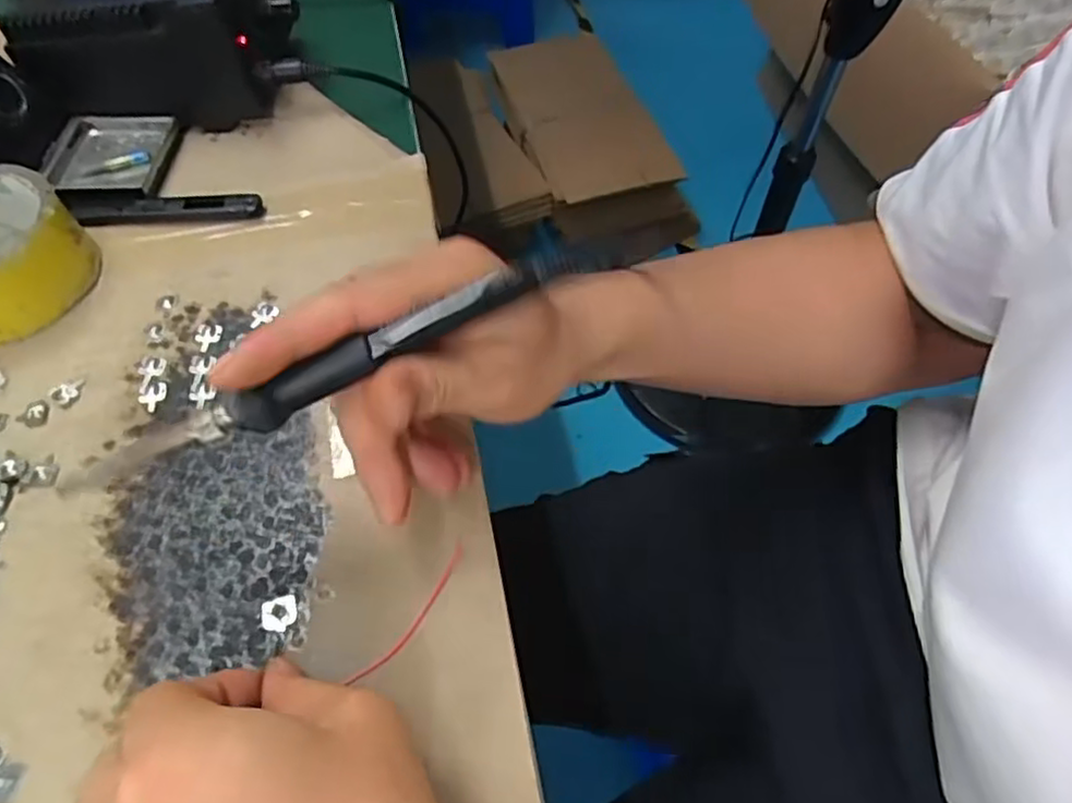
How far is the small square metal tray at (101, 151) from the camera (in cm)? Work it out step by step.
Edges: (45, 158), (173, 158)
Actual size ≈ 8.0 cm
Apparent size = 173 − 45 = 128 px
Focal length ≈ 710 px
Depth = focal length × actual size ÷ apparent size = 710 × 8.0 ÷ 128 = 44.4 cm
